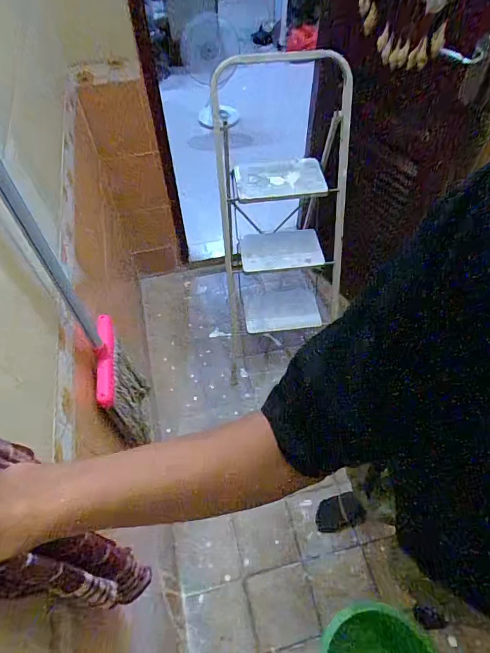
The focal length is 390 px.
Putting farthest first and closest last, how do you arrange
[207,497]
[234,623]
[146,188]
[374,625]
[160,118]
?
[146,188] > [160,118] > [234,623] > [374,625] > [207,497]

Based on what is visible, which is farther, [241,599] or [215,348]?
[215,348]

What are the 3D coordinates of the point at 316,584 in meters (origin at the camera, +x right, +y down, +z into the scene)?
(0.226, 0.818, 1.246)

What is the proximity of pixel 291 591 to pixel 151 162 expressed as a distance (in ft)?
5.091

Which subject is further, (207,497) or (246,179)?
(246,179)

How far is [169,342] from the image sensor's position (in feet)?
5.580

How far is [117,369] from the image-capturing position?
2.667ft

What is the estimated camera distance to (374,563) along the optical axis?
1.258 m

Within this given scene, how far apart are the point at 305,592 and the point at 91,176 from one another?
1.632 metres

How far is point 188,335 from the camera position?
173.3 centimetres

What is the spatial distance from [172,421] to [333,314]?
30.10 inches

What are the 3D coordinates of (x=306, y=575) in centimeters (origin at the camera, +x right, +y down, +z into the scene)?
(19.7, 79.9, 125.8)

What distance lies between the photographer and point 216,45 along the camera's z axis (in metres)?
1.694

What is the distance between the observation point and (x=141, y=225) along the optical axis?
171.6cm

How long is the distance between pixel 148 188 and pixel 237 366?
81.0 centimetres

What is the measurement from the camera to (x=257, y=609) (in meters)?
1.211

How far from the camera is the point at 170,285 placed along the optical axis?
1.869m

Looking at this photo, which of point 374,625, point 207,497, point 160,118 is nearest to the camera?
point 207,497

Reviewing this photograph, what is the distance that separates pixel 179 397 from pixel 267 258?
65.1 centimetres

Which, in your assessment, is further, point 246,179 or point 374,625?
point 246,179

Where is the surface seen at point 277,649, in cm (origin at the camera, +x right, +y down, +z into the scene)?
(9.6, 95.1, 115.8)

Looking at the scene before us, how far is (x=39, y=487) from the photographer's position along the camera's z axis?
244mm

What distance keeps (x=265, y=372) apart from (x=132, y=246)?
85.7cm
